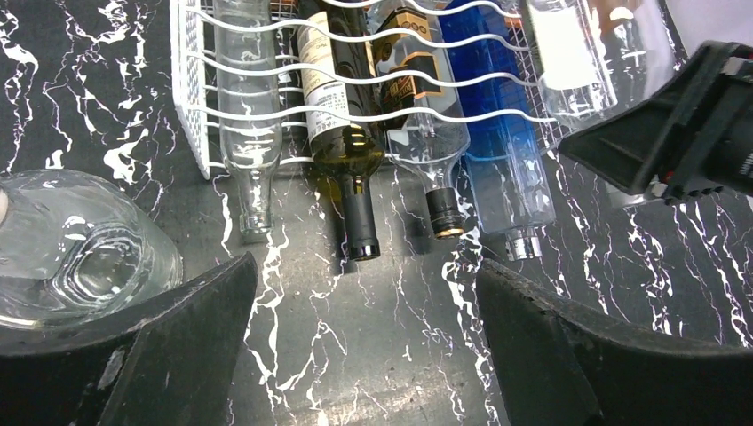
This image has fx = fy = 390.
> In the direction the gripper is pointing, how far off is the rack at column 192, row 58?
18.6 cm
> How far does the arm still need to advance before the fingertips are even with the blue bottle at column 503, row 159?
21.6 cm
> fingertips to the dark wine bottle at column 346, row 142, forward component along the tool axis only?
19.5 cm
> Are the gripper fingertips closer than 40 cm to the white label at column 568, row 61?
yes
